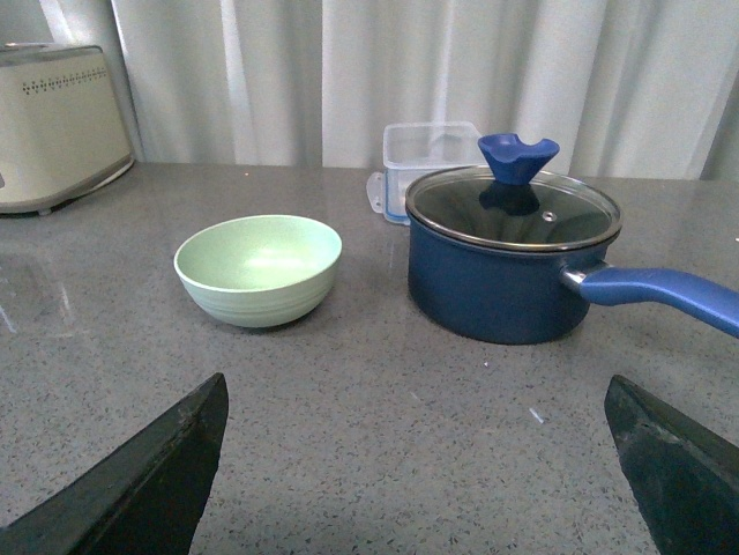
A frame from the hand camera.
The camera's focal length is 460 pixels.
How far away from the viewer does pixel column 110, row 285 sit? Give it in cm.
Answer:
43.6 cm, roughly.
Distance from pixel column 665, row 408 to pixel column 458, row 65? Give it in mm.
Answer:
653 mm or so.
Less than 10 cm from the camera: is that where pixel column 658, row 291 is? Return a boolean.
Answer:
False
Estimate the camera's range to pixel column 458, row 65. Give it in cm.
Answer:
Estimated at 64.5 cm.
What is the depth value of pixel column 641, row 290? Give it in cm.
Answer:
26.8 cm.
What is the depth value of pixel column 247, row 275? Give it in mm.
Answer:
Pixel column 247, row 275 sits about 420 mm away.
